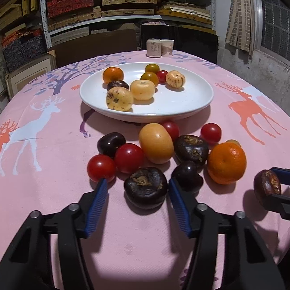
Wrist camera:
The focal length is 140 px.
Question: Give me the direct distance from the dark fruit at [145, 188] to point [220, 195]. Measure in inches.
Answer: 3.4 inches

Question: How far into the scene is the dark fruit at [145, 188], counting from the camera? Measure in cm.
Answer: 11.3 centimetres

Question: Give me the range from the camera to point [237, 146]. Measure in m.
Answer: 0.123 metres

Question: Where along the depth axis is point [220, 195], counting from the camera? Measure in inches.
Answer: 5.0 inches

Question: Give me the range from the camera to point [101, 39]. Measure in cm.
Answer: 99.8 centimetres

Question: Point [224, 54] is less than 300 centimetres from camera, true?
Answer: yep

